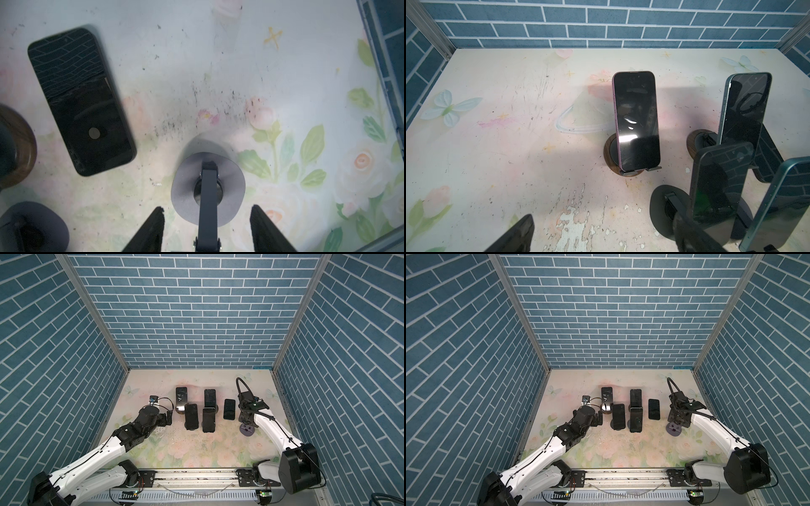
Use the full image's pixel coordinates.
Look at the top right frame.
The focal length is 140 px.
the pink-edged phone at x=635, y=121 L-R distance from jaws (cm; use signs: + is right): +6
the wood-base stand at x=609, y=150 depth (from camera) (cm): 29
the wood-base stand at x=609, y=150 left-right relation to gripper: right
